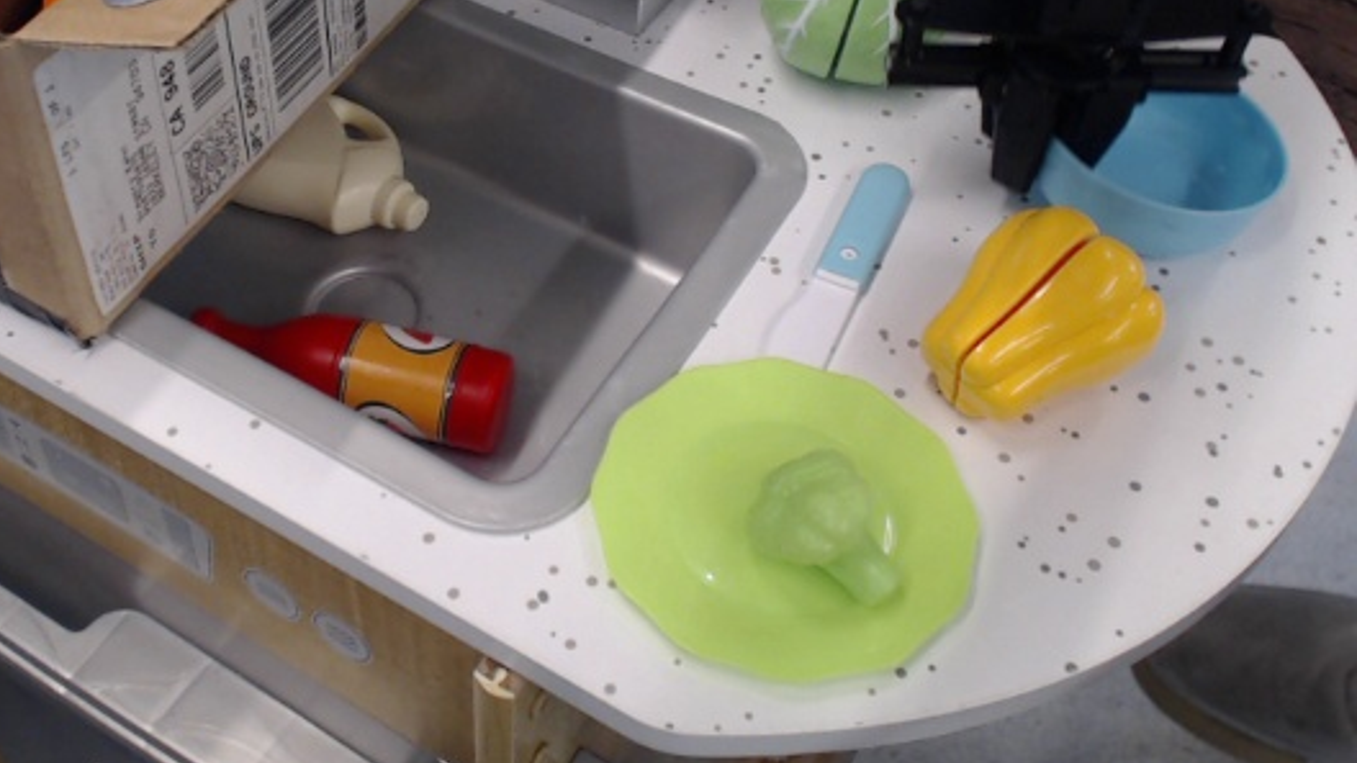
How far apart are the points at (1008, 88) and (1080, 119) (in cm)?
3.1
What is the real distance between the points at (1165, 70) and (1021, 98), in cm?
4.4
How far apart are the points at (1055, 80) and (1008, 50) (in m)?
0.02
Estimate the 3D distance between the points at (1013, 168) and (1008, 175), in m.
0.004
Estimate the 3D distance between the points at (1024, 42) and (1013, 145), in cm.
3.3
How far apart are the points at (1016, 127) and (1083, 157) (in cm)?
2.7
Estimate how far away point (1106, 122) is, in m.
0.46
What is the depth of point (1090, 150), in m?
0.47
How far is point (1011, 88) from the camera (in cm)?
44.7
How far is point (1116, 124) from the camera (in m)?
0.46
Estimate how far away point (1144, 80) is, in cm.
44.5
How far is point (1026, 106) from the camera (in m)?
0.45
